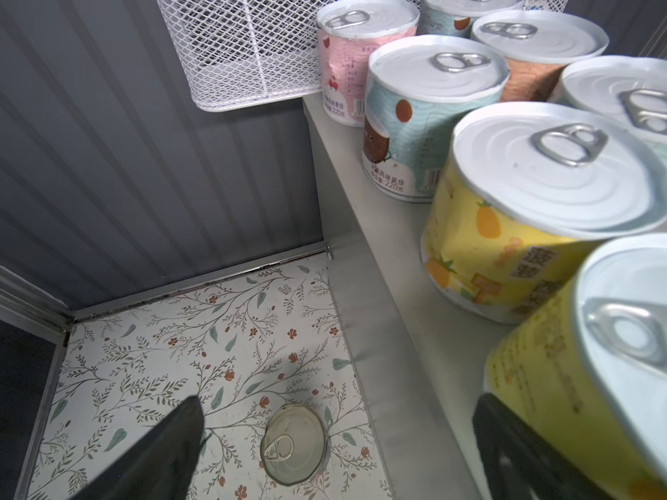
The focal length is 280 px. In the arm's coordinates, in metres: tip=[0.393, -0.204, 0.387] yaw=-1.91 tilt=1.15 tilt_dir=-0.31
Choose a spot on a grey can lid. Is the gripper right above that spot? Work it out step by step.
Grey can lid: at (294, 440)
Spot straight below the gripper: (351, 475)
Offset right in the picture ≈ -0.062 m
Offset up in the picture ≈ 0.027 m
Picture right, in the arm's axes = (cos(yaw), sin(yaw)) = (cos(-1.91), sin(-1.91)) = (-0.333, -0.943)
Picture up, in the arm's axes = (-sin(yaw), cos(yaw)) = (0.943, -0.333)
Move = offset right × picture right + offset up × picture up = -0.062 × (-0.333, -0.943) + 0.027 × (0.943, -0.333) = (0.046, 0.049) m
Target = tip + move = (0.393, -0.204) + (0.046, 0.049) = (0.439, -0.155) m
Distance to move = √(0.046² + 0.049²) = 0.067 m
Lined up (within 0.02 m)? 0.067 ≥ 0.02, so no
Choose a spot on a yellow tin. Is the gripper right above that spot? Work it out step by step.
Yellow tin: at (528, 207)
Spot straight below the gripper: (351, 475)
Offset right in the picture ≈ 0.067 m
Offset up in the picture ≈ 0.049 m
Picture right, in the arm's axes = (cos(yaw), sin(yaw)) = (cos(-1.91), sin(-1.91)) = (-0.333, -0.943)
Picture up, in the arm's axes = (-sin(yaw), cos(yaw)) = (0.943, -0.333)
Move = offset right × picture right + offset up × picture up = 0.067 × (-0.333, -0.943) + 0.049 × (0.943, -0.333) = (0.024, -0.079) m
Target = tip + move = (0.393, -0.204) + (0.024, -0.079) = (0.417, -0.283) m
Distance to move = √(0.024² + (-0.079)²) = 0.083 m
Lined up (within 0.02 m)? 0.083 ≥ 0.02, so no
